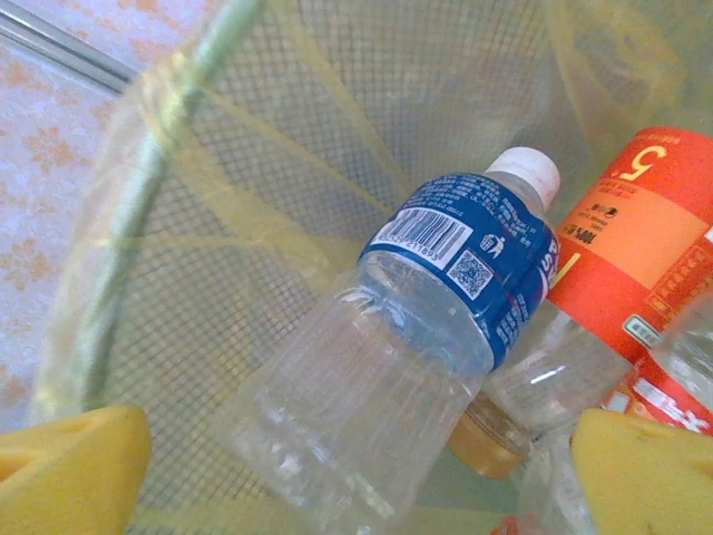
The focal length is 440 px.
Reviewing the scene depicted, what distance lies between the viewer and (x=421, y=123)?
0.502 feet

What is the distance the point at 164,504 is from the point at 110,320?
0.057 metres

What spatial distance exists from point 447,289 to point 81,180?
0.579m

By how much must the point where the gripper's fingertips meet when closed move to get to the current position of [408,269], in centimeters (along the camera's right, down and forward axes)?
(1.4, -3.4, 4.4)

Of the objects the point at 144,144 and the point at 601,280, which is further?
the point at 601,280

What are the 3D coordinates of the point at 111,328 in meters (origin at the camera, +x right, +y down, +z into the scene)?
(-0.068, 0.018, 0.119)

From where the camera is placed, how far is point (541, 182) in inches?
6.85

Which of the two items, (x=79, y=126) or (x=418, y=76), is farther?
(x=79, y=126)

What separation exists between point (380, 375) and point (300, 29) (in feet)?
0.316

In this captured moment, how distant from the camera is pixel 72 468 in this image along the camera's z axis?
0.070 m

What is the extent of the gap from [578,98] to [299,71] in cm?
10.3

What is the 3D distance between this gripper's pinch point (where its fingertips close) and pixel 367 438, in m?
0.027

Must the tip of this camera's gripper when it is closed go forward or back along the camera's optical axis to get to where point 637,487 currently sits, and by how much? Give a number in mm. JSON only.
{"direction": "back", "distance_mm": 19}

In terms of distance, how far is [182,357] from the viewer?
0.436 ft

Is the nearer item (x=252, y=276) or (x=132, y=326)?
(x=132, y=326)

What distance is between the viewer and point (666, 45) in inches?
5.20

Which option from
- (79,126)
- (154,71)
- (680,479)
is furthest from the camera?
(79,126)

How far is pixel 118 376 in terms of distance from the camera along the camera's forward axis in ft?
0.395

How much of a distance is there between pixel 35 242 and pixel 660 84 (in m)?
0.604

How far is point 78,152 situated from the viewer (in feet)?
1.798

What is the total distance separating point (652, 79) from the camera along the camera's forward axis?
0.145m

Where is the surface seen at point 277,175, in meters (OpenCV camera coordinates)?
(-0.026, -0.028, 0.137)

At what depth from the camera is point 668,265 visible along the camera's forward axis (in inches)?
5.77

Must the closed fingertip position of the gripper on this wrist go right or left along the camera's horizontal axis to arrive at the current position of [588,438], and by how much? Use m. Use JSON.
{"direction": "right", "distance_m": 0.047}

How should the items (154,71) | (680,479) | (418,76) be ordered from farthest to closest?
(418,76) > (154,71) > (680,479)

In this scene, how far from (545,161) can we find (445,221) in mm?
71

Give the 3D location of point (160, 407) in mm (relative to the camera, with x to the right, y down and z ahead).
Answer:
(-59, 42, 128)
